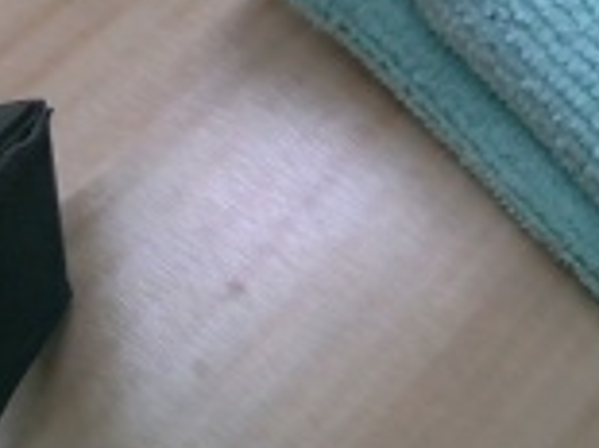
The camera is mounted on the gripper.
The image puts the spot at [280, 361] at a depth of 4in.
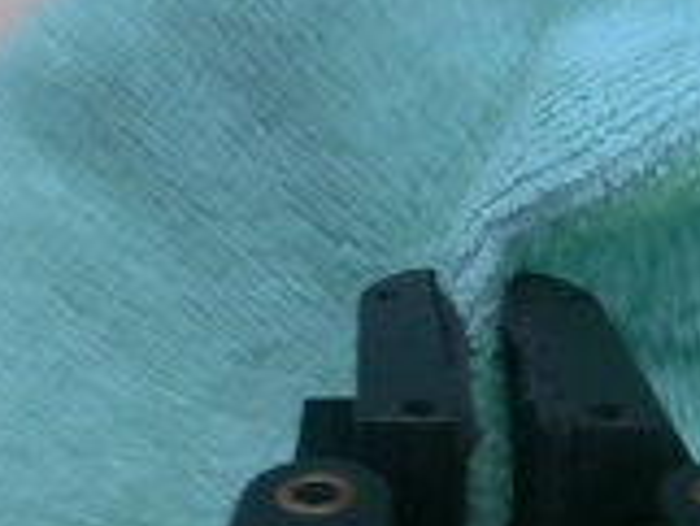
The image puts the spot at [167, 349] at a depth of 5in.
